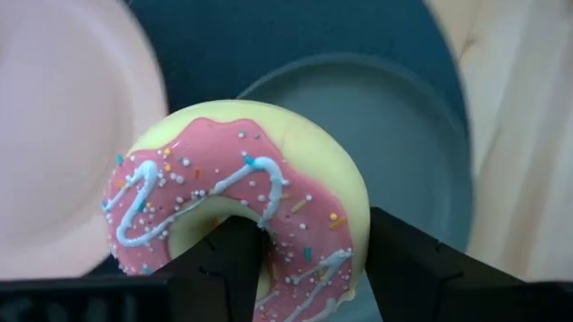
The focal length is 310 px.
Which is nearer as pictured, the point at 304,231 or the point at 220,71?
the point at 304,231

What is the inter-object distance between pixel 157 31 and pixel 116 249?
145 mm

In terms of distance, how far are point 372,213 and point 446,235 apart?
0.156 meters

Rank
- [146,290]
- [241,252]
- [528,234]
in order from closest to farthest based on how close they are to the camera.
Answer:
1. [146,290]
2. [241,252]
3. [528,234]

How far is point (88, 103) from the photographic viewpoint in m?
0.172

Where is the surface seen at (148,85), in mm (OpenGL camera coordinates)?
(-74, 41, -164)

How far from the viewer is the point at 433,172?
0.220 meters

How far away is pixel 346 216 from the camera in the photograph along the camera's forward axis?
0.075m

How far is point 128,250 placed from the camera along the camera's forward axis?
84 mm

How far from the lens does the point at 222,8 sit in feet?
0.619

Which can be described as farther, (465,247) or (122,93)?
(465,247)

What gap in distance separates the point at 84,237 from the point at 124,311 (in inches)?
6.35

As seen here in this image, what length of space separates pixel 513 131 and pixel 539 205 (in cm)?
6.9

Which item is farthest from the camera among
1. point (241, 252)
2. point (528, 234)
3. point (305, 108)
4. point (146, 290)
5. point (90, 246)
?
point (528, 234)

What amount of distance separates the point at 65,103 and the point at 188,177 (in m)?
0.145

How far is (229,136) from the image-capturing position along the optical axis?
0.071 m

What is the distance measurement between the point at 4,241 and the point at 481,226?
31.9cm

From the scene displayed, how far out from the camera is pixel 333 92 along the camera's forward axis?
202 millimetres

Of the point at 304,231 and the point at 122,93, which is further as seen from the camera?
the point at 122,93

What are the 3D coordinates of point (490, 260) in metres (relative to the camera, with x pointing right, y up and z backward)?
(0.166, -0.081, -0.246)

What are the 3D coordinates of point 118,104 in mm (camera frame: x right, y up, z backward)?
(-97, 32, -175)

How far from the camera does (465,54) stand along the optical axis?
22.7 centimetres

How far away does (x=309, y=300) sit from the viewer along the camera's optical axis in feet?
0.281
